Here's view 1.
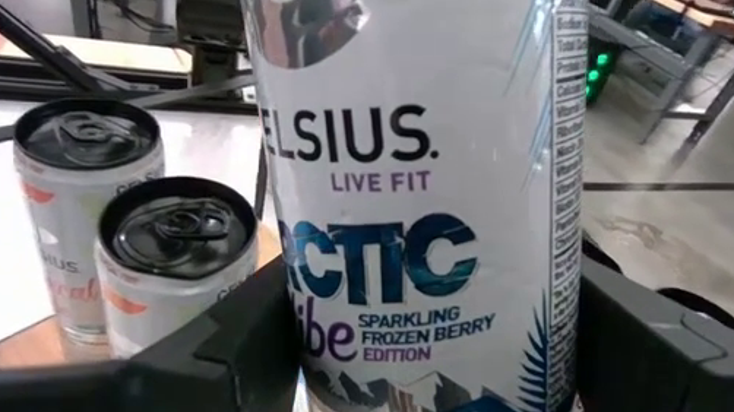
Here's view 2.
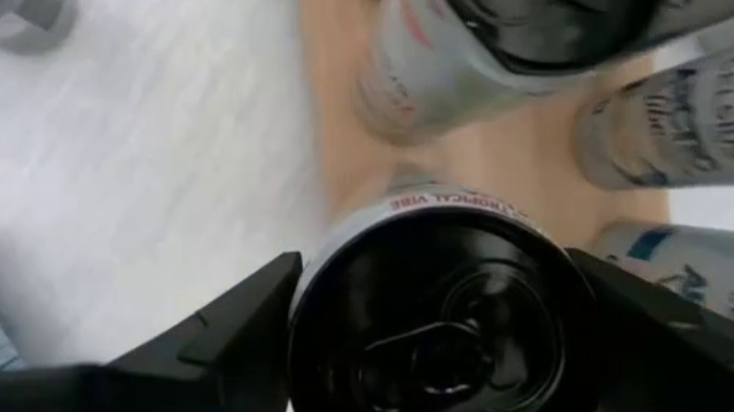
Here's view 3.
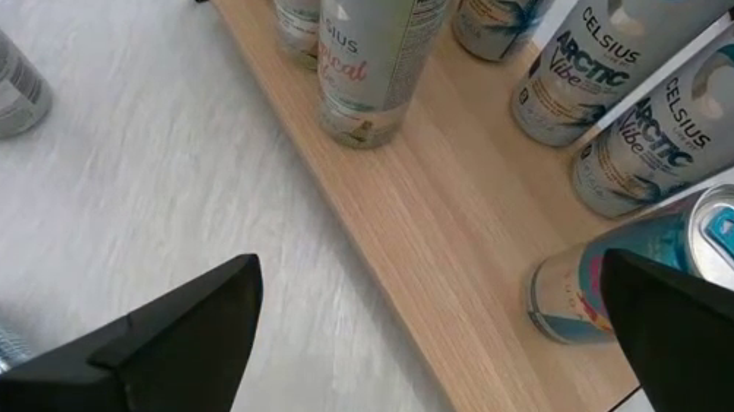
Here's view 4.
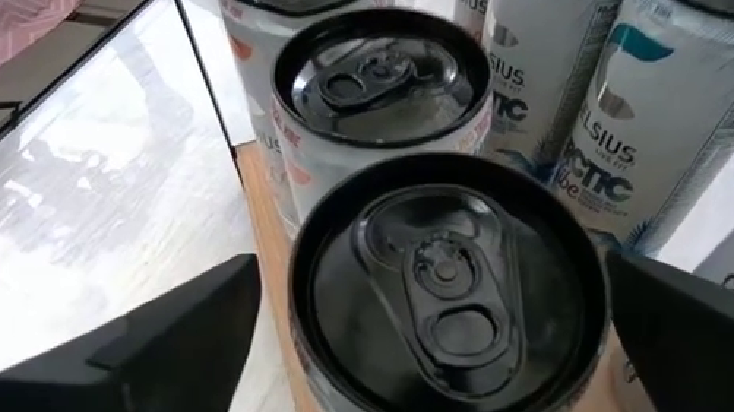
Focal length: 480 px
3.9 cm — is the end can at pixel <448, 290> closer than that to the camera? no
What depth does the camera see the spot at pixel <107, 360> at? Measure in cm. 6.2 cm
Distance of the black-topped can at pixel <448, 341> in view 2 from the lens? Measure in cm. 8.2 cm
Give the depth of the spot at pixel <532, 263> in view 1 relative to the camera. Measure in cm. 7.0 cm
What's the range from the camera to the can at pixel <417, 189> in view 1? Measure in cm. 6.5 cm
